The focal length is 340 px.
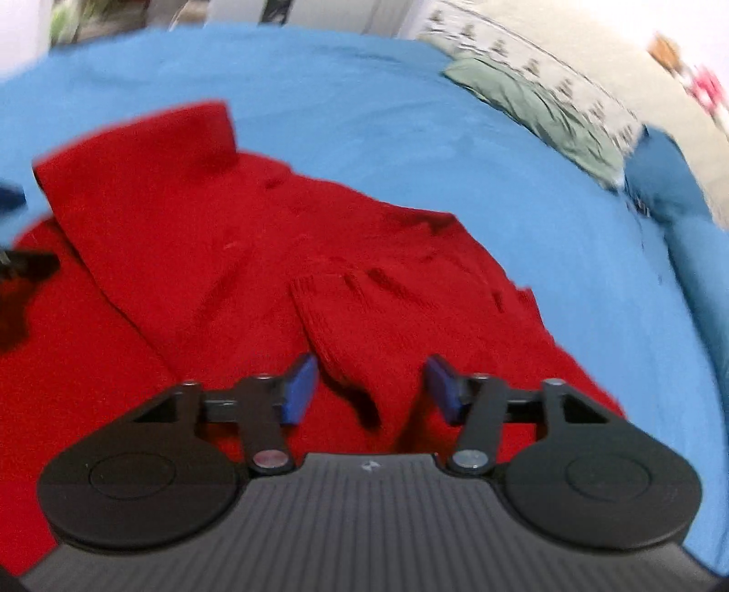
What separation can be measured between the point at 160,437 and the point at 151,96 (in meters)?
0.468

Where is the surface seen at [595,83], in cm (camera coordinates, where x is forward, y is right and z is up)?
(92.8, 89.4, 81.8)

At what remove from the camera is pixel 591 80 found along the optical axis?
36.70 inches

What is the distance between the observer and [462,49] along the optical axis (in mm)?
1114

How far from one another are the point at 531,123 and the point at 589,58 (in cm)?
56.1

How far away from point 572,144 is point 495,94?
0.292 meters

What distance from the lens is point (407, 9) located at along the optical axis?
1.215 meters

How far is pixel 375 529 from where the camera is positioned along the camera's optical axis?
0.145 feet

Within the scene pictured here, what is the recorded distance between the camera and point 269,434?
0.069 metres

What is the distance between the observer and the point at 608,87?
2.981 feet

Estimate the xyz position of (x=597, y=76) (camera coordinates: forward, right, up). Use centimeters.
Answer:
(91.2, 90.3, 84.6)

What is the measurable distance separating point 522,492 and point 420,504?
19mm

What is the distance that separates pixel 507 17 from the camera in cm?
96.8

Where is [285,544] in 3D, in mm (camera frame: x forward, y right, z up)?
(41, -13, -40)

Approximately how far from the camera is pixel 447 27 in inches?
43.03

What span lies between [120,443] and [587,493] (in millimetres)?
95

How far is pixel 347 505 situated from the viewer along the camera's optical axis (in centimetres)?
4.9
